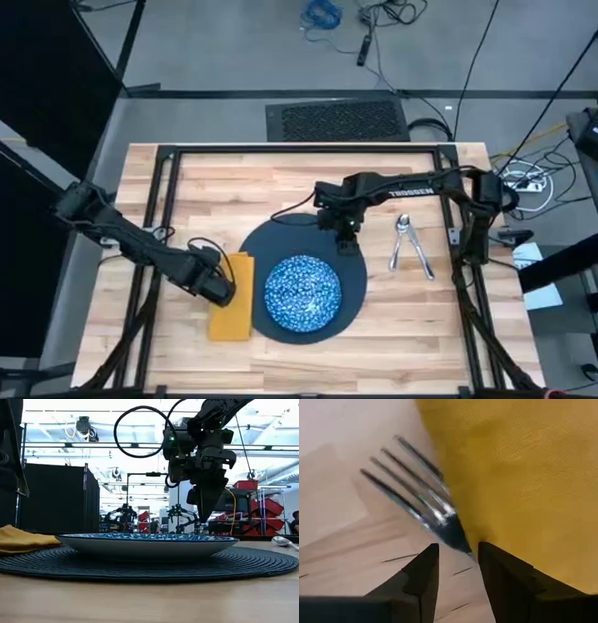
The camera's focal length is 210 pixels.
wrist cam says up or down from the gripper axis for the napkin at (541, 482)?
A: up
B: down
A

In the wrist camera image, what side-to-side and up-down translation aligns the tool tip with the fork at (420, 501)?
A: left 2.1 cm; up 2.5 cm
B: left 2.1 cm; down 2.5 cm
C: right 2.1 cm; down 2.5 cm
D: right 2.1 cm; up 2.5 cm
A

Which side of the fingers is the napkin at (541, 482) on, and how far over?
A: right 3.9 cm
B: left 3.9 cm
A

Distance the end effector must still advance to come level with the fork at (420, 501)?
1.2 cm

